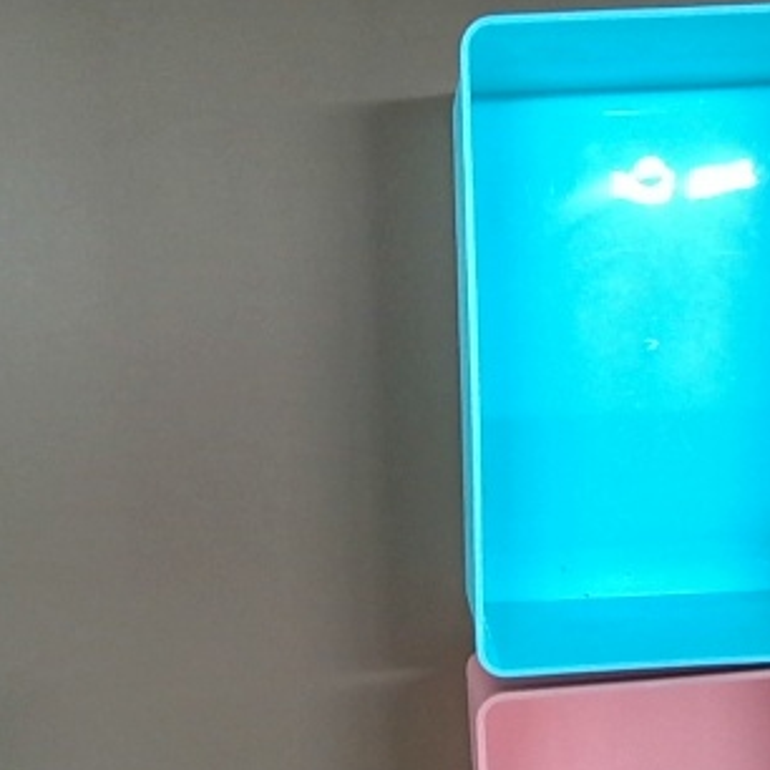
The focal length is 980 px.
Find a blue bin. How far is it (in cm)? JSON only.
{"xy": [710, 197], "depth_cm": 56.0}
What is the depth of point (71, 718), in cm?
59.3
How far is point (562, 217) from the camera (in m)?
0.56
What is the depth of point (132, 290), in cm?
56.3
